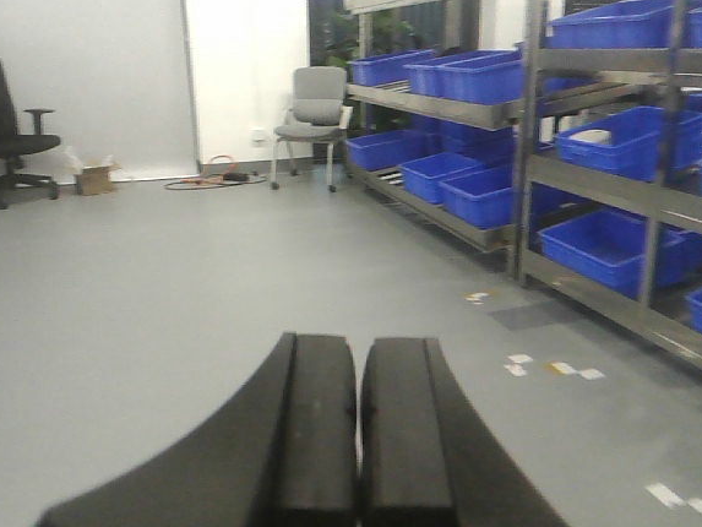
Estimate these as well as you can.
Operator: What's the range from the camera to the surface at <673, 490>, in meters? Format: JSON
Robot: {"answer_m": 1.44}
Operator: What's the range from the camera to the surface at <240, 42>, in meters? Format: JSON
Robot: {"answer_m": 4.17}
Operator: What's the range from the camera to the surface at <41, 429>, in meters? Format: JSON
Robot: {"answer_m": 1.67}
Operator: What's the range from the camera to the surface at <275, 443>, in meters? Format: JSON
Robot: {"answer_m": 0.08}
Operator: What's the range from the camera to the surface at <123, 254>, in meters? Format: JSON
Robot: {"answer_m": 2.97}
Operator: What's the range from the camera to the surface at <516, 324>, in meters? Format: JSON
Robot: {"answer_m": 2.24}
